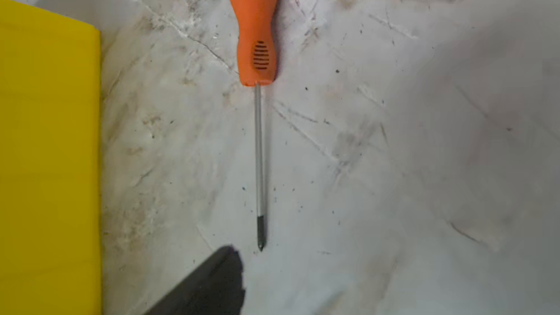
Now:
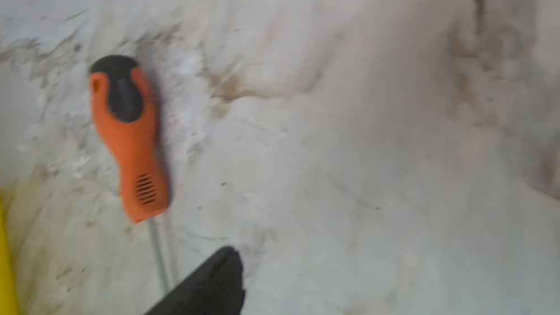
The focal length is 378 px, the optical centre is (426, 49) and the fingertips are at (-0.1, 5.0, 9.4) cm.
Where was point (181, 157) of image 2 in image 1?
[296, 37]
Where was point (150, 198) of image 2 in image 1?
[263, 65]
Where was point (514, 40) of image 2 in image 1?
out of view
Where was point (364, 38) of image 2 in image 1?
out of view
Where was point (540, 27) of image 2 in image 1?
out of view
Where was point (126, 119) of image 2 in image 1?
out of view
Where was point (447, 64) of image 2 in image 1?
out of view
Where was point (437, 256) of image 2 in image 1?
out of view
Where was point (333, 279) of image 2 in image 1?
[443, 187]
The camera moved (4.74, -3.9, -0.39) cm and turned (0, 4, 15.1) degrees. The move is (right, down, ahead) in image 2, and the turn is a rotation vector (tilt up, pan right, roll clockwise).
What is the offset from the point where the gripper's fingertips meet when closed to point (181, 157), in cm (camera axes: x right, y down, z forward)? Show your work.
In image 1: (296, 37)
Lens distortion: small
With the camera's turn undone = (296, 37) rotated by (0, -4, -15.1) degrees = (267, 75)
Disparity in x = 267 - 181 = 86 px
Pixels from centre = 267 - 426 = -159 px
Depth = (focal length * move right - pixels from centre * move ahead) / disparity = (378 * 4.74 - (-159) * (-0.39)) / 86 = (1791.72 - 62.01) / 86 = 1729.71 / 86 = 20.1 cm
Right of the camera: about -13.0 cm
Down from the camera: about 5.4 cm
Offset = (right, down, depth) - fingertips = (-13.0, 5.4, 20.1) - (-0.1, 5.0, 9.4) = (-12.9, 0.4, 10.7) cm
Between the fingers? no
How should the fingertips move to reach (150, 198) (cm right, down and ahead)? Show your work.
In image 1: (263, 65)
Lens distortion: small
With the camera's turn undone = (263, 65) rotated by (0, -4, -15.1) degrees = (241, 112)
Disparity in x = 241 - 150 = 91 px
Pixels from centre = 241 - 426 = -185 px
Depth = (focal length * move right - pixels from centre * move ahead) / disparity = (378 * 4.74 - (-185) * (-0.39)) / 91 = (1791.72 - 72.15) / 91 = 1719.57 / 91 = 18.9 cm
Right of the camera: about -13.8 cm
Down from the camera: about 6.9 cm
Offset = (right, down, depth) - fingertips = (-13.8, 6.9, 18.9) - (-0.1, 5.0, 9.4) = (-13.7, 1.9, 9.5) cm
Between the fingers? no
